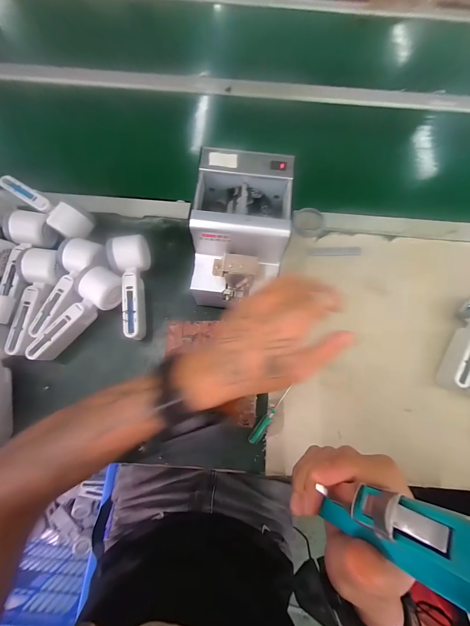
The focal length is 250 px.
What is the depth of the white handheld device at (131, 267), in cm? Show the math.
Opposite edges: (120, 236), (142, 340)
Real span ≈ 17.2 cm
Span in pixels = √((142 - 120)² + (340 - 236)²) = 106 px
Depth = focal length × real span / span in pixels = 250 × 17.2 / 106 = 40.6 cm
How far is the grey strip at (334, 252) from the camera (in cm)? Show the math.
Opposite edges: (308, 252), (361, 251)
Real span ≈ 9.5 cm
Span in pixels = √((361 - 308)² + (252 - 251)²) = 53 px
Depth = focal length × real span / span in pixels = 250 × 9.5 / 53 = 44.8 cm
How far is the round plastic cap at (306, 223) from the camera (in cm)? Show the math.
Opposite edges: (292, 223), (324, 223)
Real span ≈ 5.9 cm
Span in pixels = 324 - 292 = 32 px
Depth = focal length × real span / span in pixels = 250 × 5.9 / 32 = 46.1 cm
